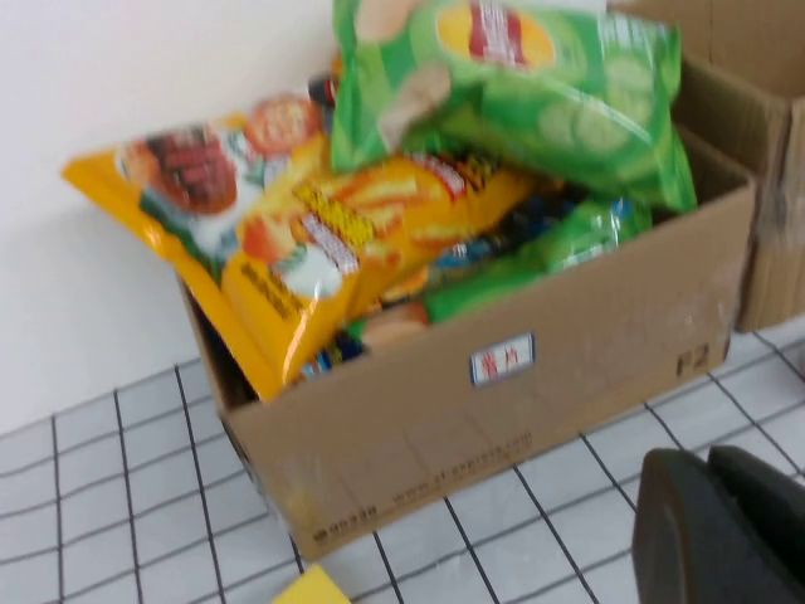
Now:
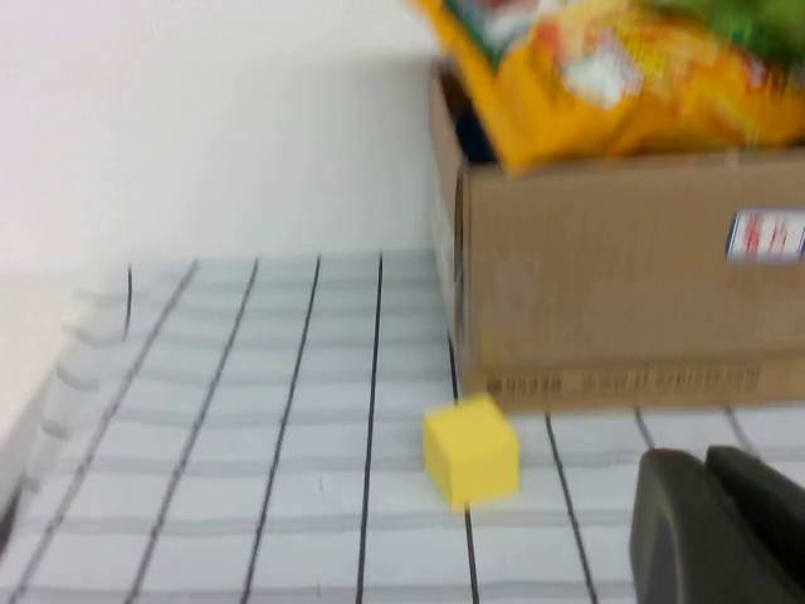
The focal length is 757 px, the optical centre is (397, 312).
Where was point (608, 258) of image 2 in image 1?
[377, 424]
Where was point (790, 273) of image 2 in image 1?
[529, 374]
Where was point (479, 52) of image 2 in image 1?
[198, 264]
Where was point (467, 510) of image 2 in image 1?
out of view
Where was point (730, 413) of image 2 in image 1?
[517, 470]
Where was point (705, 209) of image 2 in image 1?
[443, 364]
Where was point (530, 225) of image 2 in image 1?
[299, 432]
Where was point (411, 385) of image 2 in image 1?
[245, 533]
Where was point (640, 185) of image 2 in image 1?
[383, 370]
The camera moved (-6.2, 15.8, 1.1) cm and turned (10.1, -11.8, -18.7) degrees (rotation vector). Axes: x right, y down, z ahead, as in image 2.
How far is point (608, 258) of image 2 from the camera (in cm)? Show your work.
In image 1: (377, 424)
Lens distortion: small
Without the rotation = (377, 424) rotated by (-10.1, 11.8, 18.7) degrees = (475, 578)
Shift in y = 578 - 258 = 320 px
Pixels from centre = 578 - 312 = 266 px
Depth = (focal length * move down - pixels from centre * move ahead) / shift = (757 * 15.8 - 266 * 1.1) / 320 = (11960.6 - 292.6) / 320 = 11668 / 320 = 36.5 cm
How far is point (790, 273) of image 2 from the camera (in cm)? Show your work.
In image 1: (529, 374)
Lens distortion: small
Without the rotation = (529, 374) rotated by (-10.1, 11.8, 18.7) degrees = (651, 588)
Shift in y = 588 - 273 = 315 px
Pixels from centre = 588 - 312 = 276 px
Depth = (focal length * move down - pixels from centre * move ahead) / shift = (757 * 15.8 - 276 * 1.1) / 315 = (11960.6 - 303.6) / 315 = 11657 / 315 = 37.0 cm
